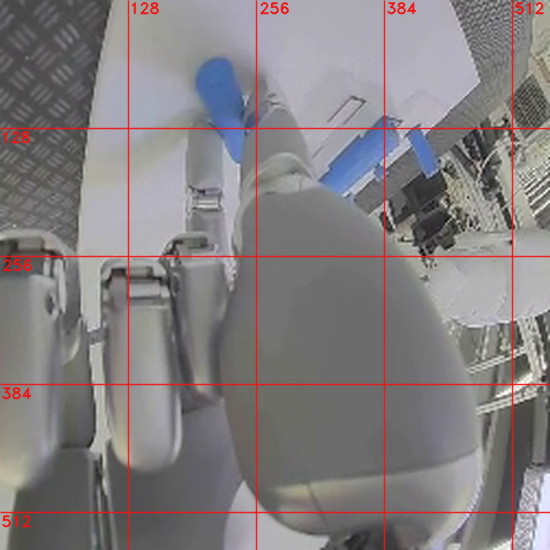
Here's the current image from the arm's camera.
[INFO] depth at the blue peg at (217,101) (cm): 10
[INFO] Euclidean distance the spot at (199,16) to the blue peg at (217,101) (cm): 3
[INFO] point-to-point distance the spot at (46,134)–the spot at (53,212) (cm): 5
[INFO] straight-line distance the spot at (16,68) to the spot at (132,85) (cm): 4
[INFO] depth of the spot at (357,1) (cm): 10
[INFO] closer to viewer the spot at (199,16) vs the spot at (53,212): spot at (199,16)
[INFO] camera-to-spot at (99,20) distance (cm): 6
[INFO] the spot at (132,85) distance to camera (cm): 8
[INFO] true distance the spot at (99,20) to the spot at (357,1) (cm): 10
